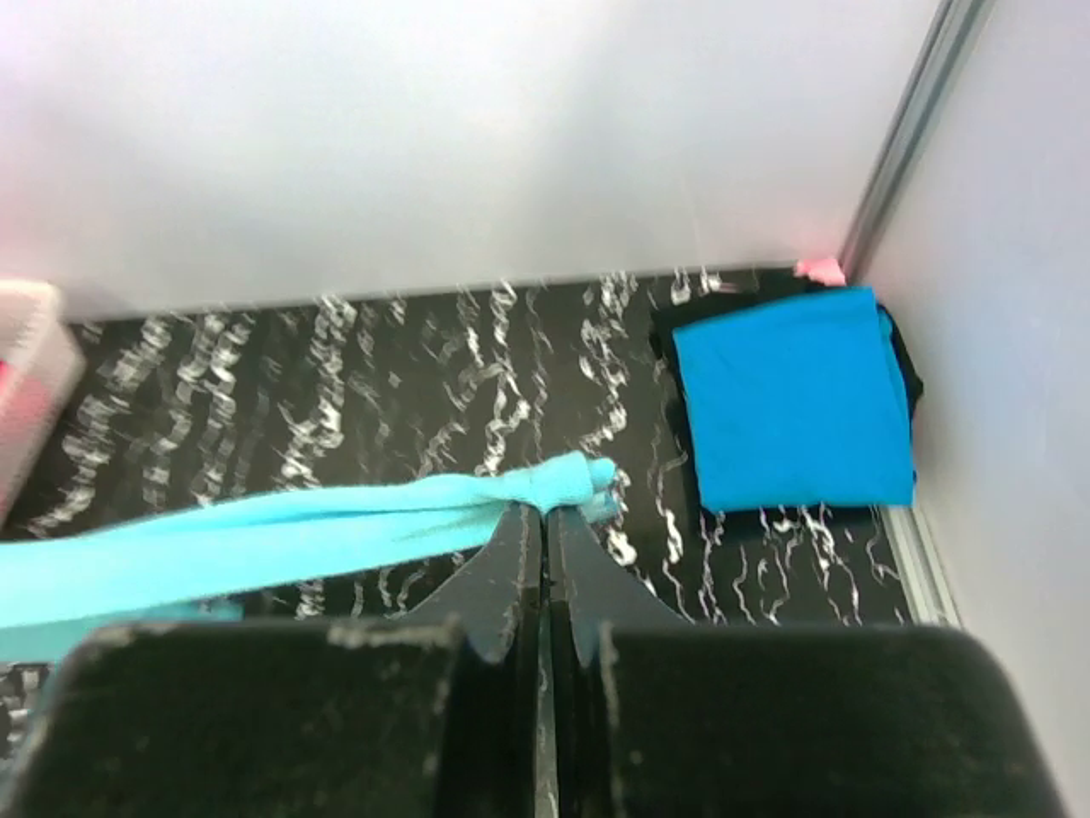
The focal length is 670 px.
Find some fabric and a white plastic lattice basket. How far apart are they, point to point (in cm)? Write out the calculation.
Fabric: pixel (796, 399), depth ≈ 64.1 cm
White plastic lattice basket: pixel (40, 353), depth ≈ 73.5 cm
Gap in the image plane ≈ 80.8 cm
Depth gap = 73.5 − 64.1 = 9.4 cm
Total distance = √(gap in the image plane² + depth gap²) = √(80.8² + 9.4²) = 81.3 cm
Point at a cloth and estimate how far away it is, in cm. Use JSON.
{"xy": [281, 537], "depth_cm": 16.0}
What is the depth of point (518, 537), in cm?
11.1
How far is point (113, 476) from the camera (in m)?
0.749
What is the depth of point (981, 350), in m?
0.561
